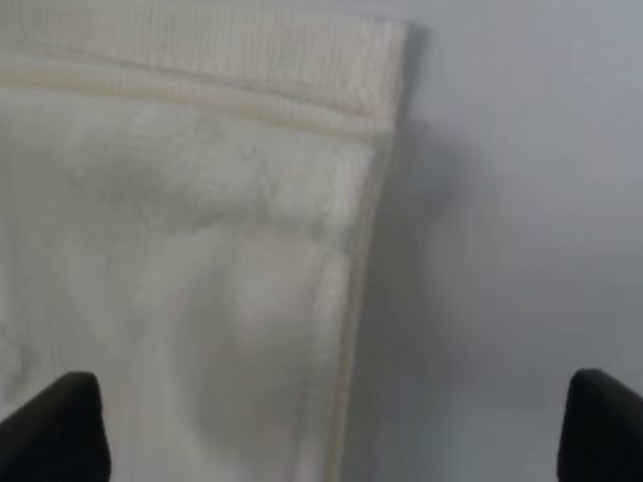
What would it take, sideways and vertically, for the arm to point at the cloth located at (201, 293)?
2.7 centimeters left, 0.1 centimeters up
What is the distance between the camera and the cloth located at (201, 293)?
approximately 15.2 centimeters
